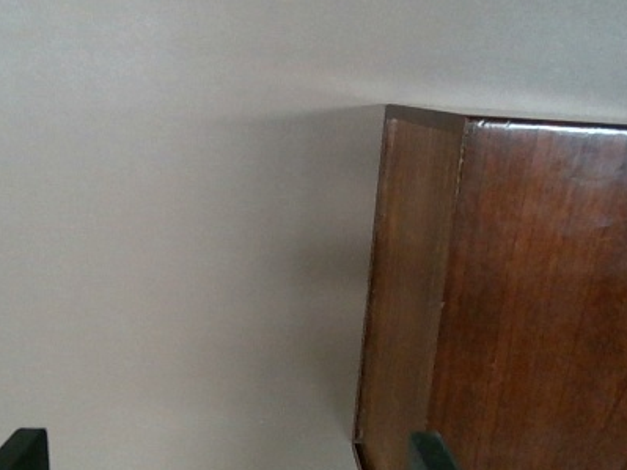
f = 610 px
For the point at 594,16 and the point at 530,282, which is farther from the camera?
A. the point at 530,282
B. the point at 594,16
B. the point at 594,16
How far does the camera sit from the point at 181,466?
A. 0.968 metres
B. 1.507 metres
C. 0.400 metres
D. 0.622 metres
D. 0.622 metres
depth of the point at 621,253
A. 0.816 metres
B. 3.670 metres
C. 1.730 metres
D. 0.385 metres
D. 0.385 metres
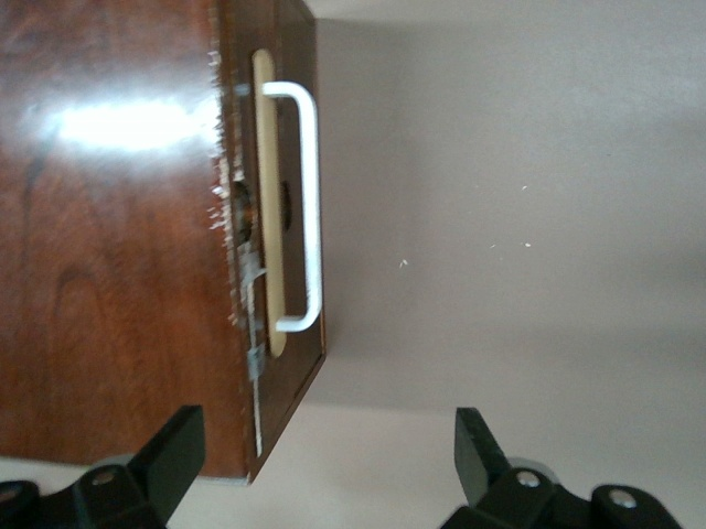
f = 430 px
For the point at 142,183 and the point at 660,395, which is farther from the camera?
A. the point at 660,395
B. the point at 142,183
A. the point at 660,395
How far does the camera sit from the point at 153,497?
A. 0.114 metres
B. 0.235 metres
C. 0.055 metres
A. 0.114 metres
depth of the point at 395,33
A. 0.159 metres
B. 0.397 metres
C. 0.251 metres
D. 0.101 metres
B. 0.397 metres
